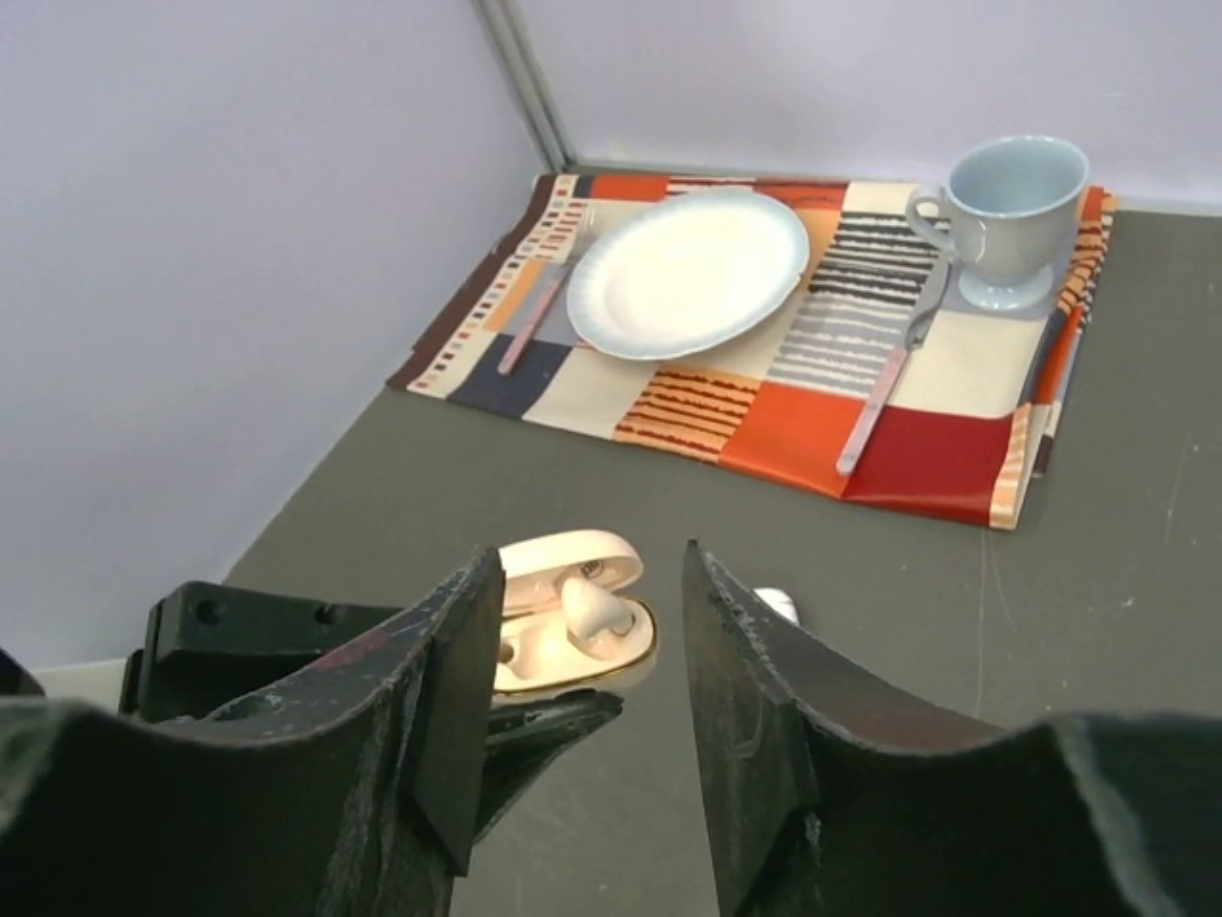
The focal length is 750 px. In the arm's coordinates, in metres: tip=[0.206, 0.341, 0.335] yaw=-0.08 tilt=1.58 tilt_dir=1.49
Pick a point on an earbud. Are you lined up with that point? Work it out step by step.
Earbud: pixel (600, 619)
Spot straight below the gripper: (794, 889)
Gap right in the image ≈ -0.017 m
Gap up in the image ≈ 0.020 m
Image right, in the arm's axes = (cos(yaw), sin(yaw)) = (cos(-0.08), sin(-0.08)) = (0.997, -0.080)
Image up, in the arm's axes = (-sin(yaw), cos(yaw)) = (0.080, 0.997)
Move = gap right * image right + gap up * image up = -0.017 * (0.997, -0.080) + 0.020 * (0.080, 0.997) = (-0.015, 0.021) m
Target = tip + move = (0.206, 0.341) + (-0.015, 0.021) = (0.191, 0.362) m
Distance to move = sqrt((-0.015)^2 + 0.021^2) = 0.026 m
Lined up (within 0.02 m)? 0.026 >= 0.02, so no
